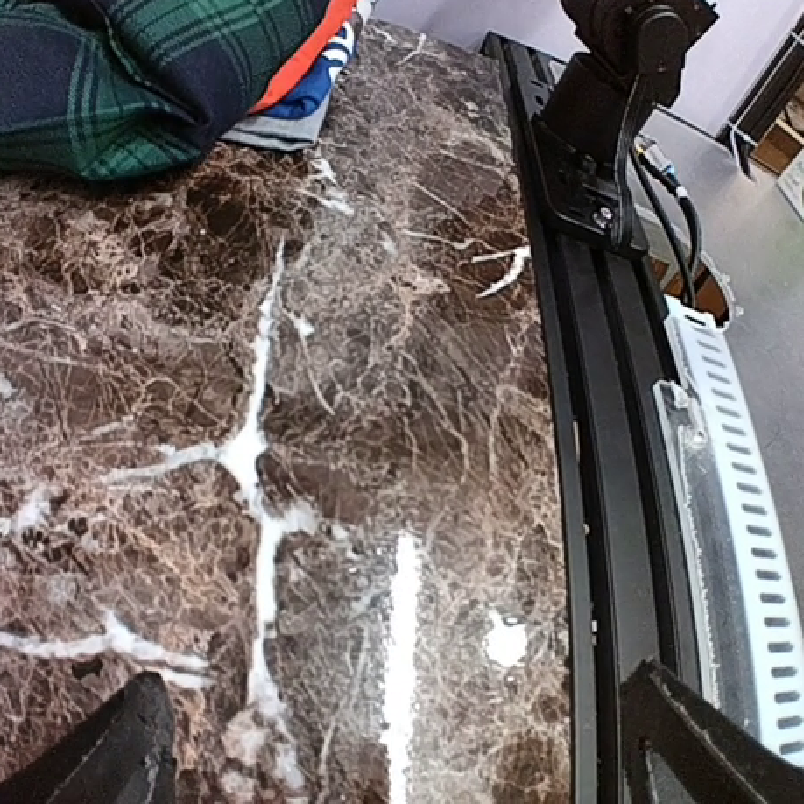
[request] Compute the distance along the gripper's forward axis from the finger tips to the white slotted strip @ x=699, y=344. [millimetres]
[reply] 216
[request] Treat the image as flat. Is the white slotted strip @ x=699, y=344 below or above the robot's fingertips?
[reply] Above
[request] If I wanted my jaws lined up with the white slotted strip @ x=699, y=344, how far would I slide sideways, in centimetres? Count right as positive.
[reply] +16.5
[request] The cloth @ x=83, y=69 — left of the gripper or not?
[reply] Yes
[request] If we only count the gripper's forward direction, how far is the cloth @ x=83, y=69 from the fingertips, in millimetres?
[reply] 149
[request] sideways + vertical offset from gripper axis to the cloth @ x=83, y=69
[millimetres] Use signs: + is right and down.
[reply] (-115, -120)
